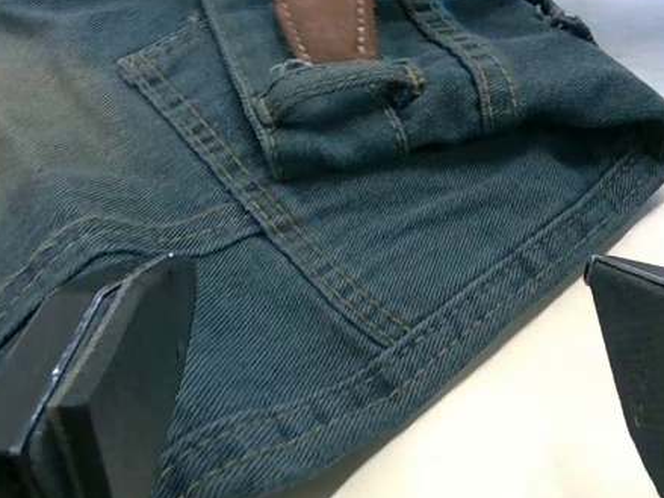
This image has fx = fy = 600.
Question: Depth of point (x=504, y=211) from the viewer? A rough figure will do.
Answer: 18 centimeters

Question: How far from the camera would you say point (x=197, y=214) is? A rough figure will do.
Answer: 16 centimeters

Question: Measured from the camera, is point (x=93, y=21) farther than point (x=462, y=224)? Write 1 for yes and 0 for no.
Answer: 1

Question: What depth would a depth sensor at the camera report for point (x=356, y=192)? A rough figure will do.
Answer: 18 centimeters

